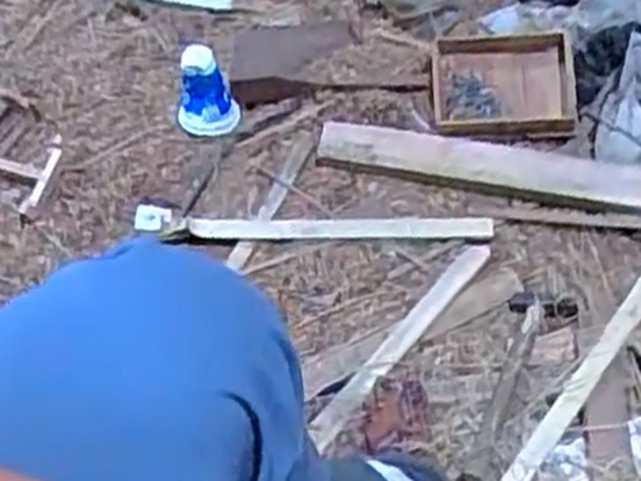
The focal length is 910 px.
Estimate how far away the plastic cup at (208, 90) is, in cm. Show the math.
Endpoints: (201, 44), (201, 137)
True size ≈ 10.6 cm
Apparent size = 137 - 44 = 93 px
Depth = focal length * true size / apparent size = 910 * 10.6 / 93 = 103.7 cm
